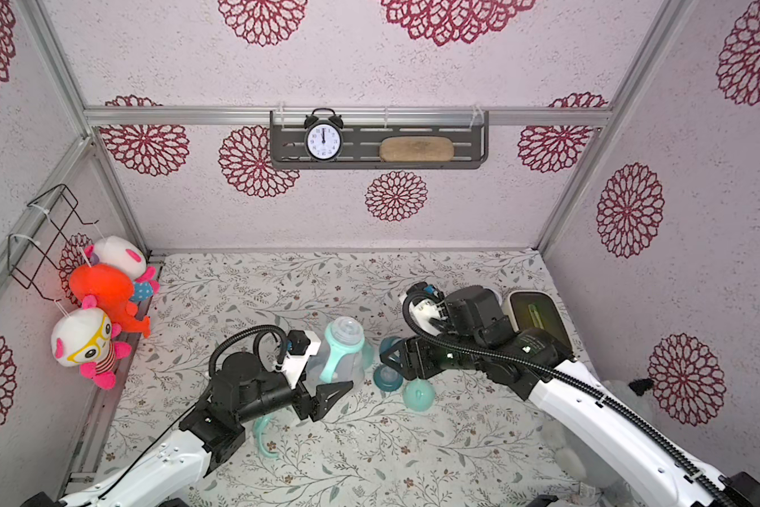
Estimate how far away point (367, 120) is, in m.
0.945
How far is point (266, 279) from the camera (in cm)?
117.3
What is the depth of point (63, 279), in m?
0.909
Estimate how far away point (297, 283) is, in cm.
116.7
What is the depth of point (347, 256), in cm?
123.8
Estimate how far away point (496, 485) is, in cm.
83.1
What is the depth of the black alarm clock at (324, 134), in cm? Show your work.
True size ≈ 12.6 cm
Edges: (324, 106), (324, 161)
Size in pixels = 161 - 106 = 55 px
Focal length ≈ 420 px
Distance from the camera = focal length × true size / size in pixels = 420 × 12.6 / 55 = 96.2 cm
